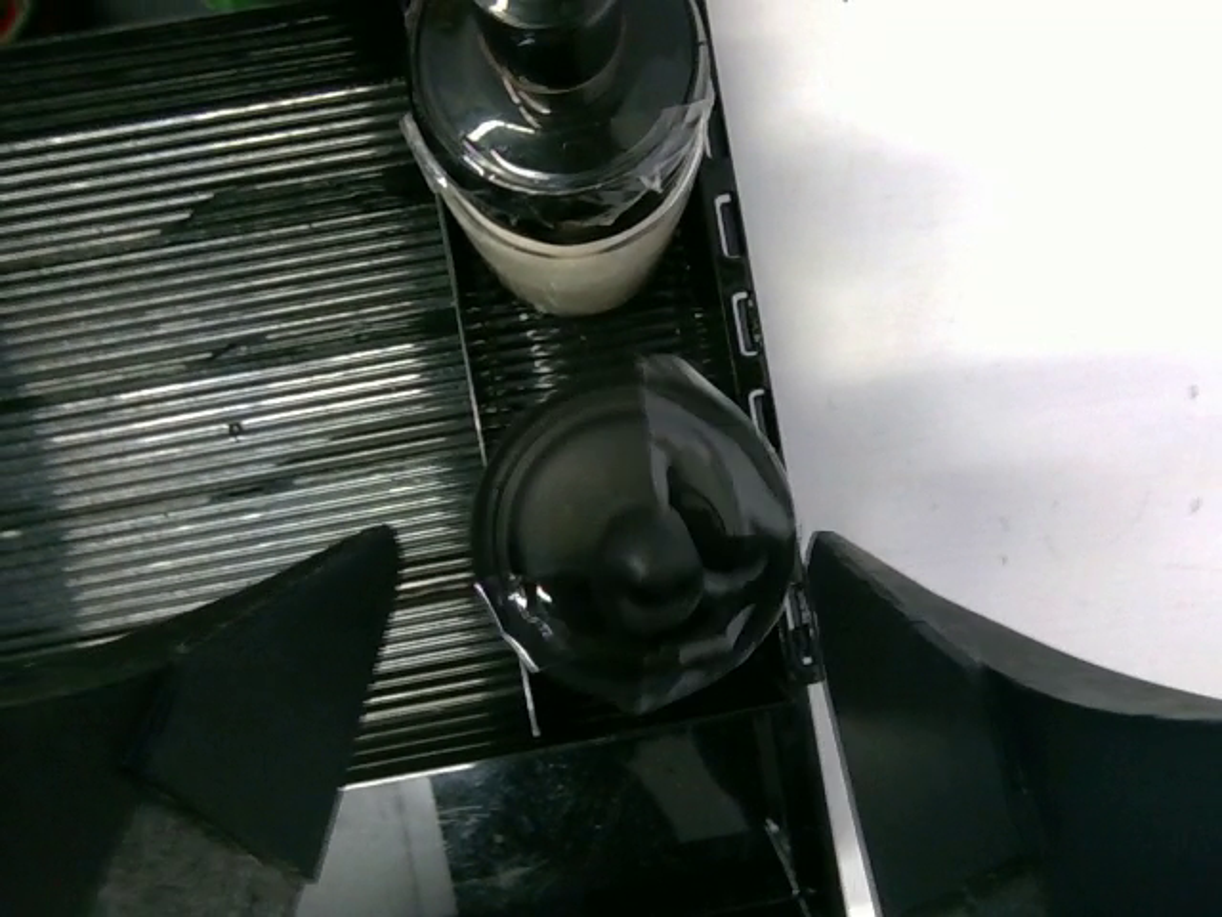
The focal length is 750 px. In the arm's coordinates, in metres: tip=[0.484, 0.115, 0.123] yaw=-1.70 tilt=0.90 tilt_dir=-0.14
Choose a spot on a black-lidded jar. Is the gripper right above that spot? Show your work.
Black-lidded jar: pixel (634, 532)
Going straight down, the gripper lands at: (599, 547)
Error right in the image ≈ 0.007 m
Error up in the image ≈ 0.007 m
Image right, in the arm's axes = (cos(yaw), sin(yaw)) = (cos(-1.70), sin(-1.70)) = (-0.129, -0.992)
Image up, in the arm's axes = (-sin(yaw), cos(yaw)) = (0.992, -0.129)
Move = error right · image right + error up · image up = 0.007 · (-0.129, -0.992) + 0.007 · (0.992, -0.129) = (0.006, -0.008) m
Target = tip + move = (0.484, 0.115) + (0.006, -0.008) = (0.490, 0.107) m
Distance to move = √(0.006² + (-0.008)²) = 0.010 m
Lined up (within 0.02 m)? 0.010 < 0.02, so yes
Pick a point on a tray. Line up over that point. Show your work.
Tray: pixel (230, 287)
Going straight down, the gripper lands at: (599, 547)
Error right in the image ≈ -0.121 m
Error up in the image ≈ 0.074 m
Image right, in the arm's axes = (cos(yaw), sin(yaw)) = (cos(-1.70), sin(-1.70)) = (-0.129, -0.992)
Image up, in the arm's axes = (-sin(yaw), cos(yaw)) = (0.992, -0.129)
Move = error right · image right + error up · image up = -0.121 · (-0.129, -0.992) + 0.074 · (0.992, -0.129) = (0.089, 0.110) m
Target = tip + move = (0.484, 0.115) + (0.089, 0.110) = (0.573, 0.225) m
Distance to move = √(0.089² + 0.110²) = 0.141 m
Lined up before the move (within 0.02 m)? 0.141 ≥ 0.02, so no
